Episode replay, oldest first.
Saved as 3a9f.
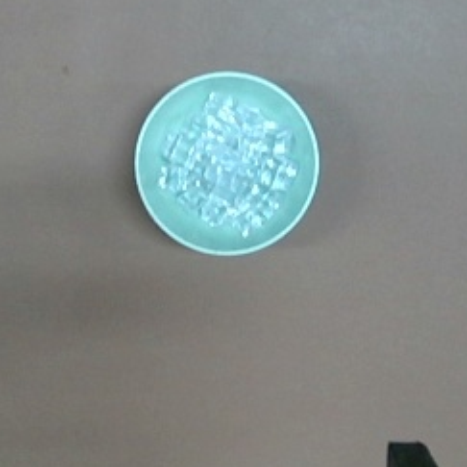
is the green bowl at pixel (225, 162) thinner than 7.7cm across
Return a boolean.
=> False
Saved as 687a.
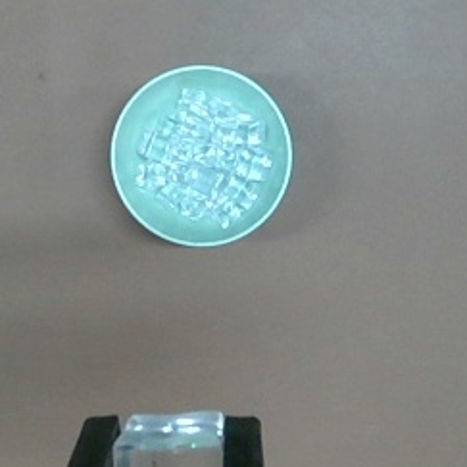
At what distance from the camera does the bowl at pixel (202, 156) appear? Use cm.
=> 57.9
